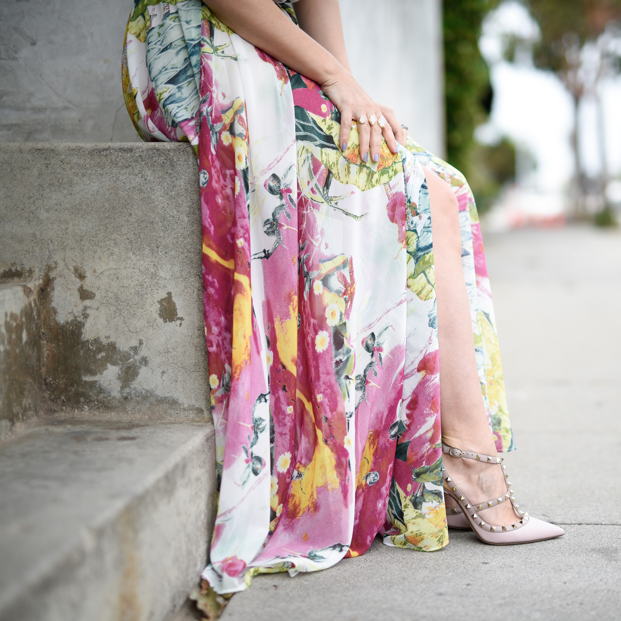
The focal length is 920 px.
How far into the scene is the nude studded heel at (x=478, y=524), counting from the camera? About 117.1 cm from the camera.
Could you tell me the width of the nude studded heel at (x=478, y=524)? I'd put it at 7.9 cm.
